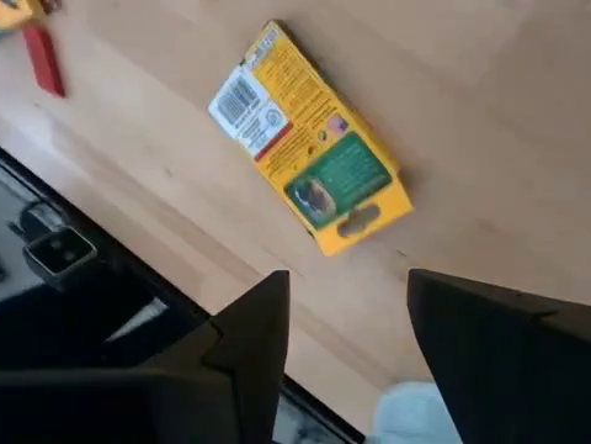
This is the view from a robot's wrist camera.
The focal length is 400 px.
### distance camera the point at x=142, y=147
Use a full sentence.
The depth of the point at x=142, y=147 is 30.2 centimeters.

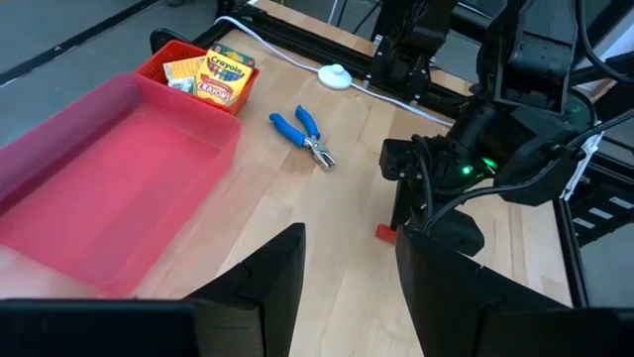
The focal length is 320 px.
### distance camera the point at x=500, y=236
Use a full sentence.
The depth of the point at x=500, y=236 is 51.5 centimeters.

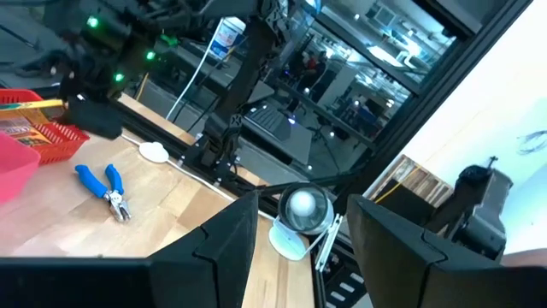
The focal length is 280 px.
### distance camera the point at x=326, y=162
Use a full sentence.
The depth of the point at x=326, y=162 is 379.1 centimeters.

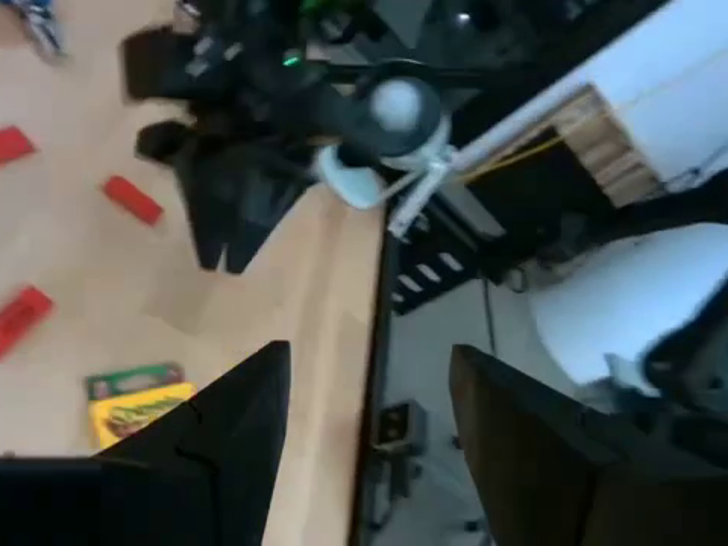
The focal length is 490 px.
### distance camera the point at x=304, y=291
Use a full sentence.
The depth of the point at x=304, y=291 is 51.6 centimeters.

